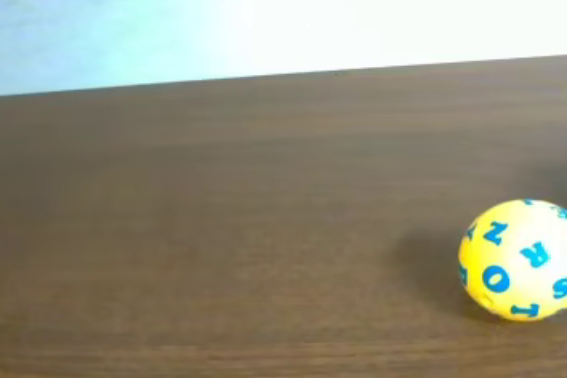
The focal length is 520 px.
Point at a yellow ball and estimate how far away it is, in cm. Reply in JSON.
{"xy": [526, 247], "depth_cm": 25.3}
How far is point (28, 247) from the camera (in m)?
0.39
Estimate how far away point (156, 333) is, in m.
0.32
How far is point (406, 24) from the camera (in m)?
0.54
